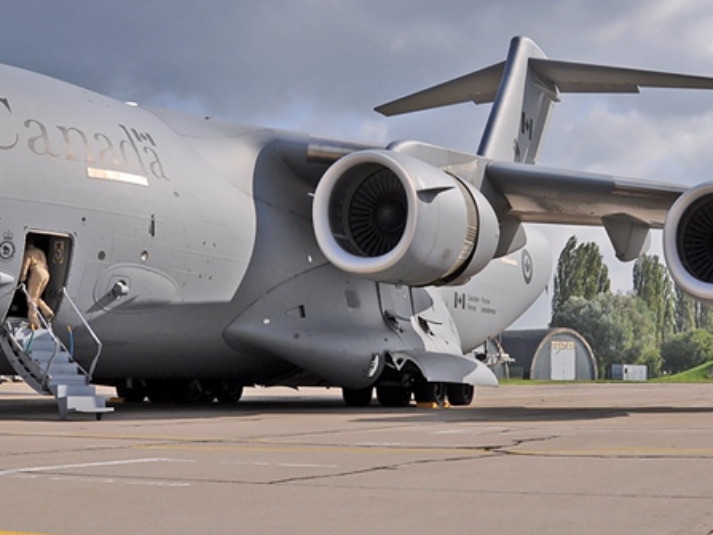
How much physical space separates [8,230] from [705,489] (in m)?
10.8

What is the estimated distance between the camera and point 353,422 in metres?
14.8

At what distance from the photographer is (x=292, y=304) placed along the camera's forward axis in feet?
64.4

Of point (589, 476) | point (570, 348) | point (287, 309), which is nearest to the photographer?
point (589, 476)

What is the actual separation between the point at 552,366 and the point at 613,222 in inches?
2274

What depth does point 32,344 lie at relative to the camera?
1580cm

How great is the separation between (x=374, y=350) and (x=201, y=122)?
479cm

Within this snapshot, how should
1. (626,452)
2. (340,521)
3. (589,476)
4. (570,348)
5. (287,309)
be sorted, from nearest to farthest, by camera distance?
1. (340,521)
2. (589,476)
3. (626,452)
4. (287,309)
5. (570,348)

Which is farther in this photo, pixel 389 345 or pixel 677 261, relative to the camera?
pixel 389 345

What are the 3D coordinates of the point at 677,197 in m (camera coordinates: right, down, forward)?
(4.95, -1.08, 18.28)

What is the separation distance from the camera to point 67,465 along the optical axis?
8.47 metres

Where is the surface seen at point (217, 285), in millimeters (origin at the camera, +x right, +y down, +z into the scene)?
(-2093, 257, 18418)

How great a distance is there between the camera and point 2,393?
3125cm

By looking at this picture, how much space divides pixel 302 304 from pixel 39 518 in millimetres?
13941

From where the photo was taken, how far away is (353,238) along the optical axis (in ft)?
59.5

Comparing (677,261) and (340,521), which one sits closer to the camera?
(340,521)

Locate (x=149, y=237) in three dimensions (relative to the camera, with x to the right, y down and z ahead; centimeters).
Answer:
(-291, -44, 1710)

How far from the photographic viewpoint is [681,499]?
6.43 m

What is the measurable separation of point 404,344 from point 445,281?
3.57 meters

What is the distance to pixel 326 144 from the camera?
19.4 metres

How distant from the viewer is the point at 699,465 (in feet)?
27.7

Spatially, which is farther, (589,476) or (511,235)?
(511,235)

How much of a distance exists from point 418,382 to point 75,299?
22.7ft
